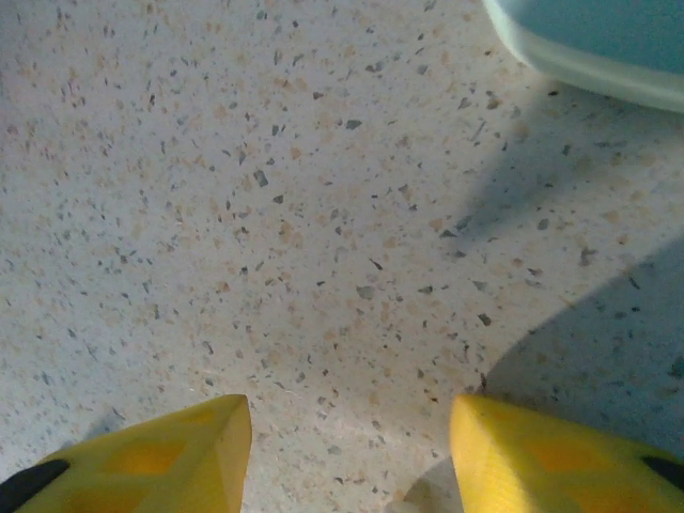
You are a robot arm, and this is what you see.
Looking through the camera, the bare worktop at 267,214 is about 10.9cm away.
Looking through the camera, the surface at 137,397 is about 13.7cm away.
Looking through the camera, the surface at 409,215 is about 9.3cm away.
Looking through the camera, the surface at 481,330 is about 9.0cm away.
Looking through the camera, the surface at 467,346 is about 9.1cm away.
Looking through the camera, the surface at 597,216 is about 7.8cm away.
